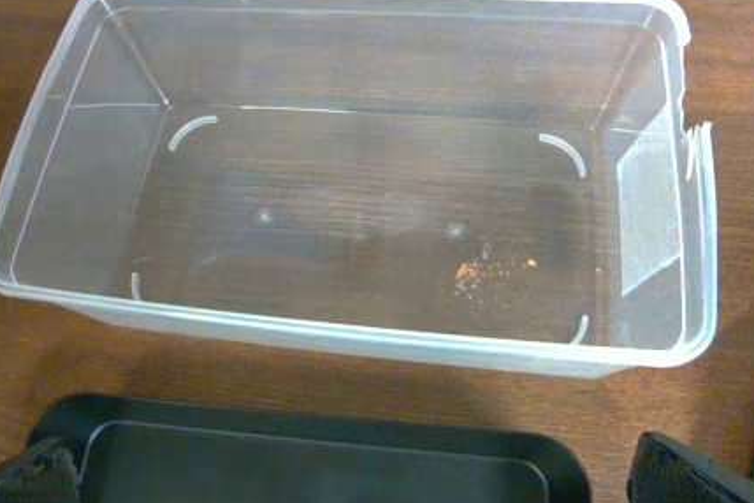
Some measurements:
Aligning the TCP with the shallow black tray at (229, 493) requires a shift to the left.
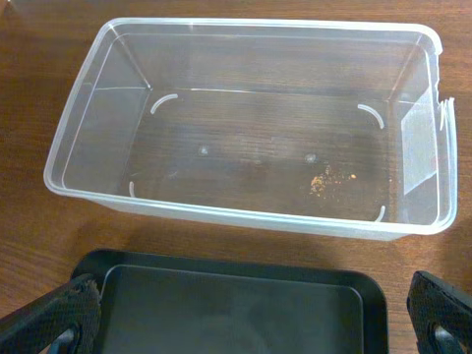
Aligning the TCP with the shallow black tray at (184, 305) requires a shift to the left.
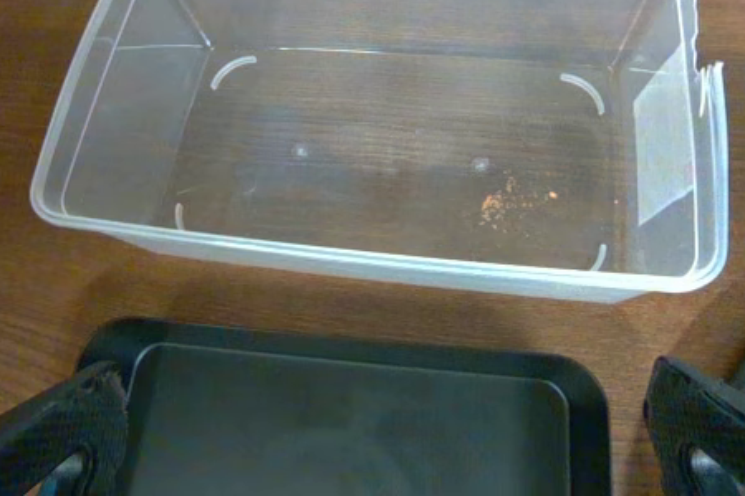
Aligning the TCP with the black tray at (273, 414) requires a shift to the left.
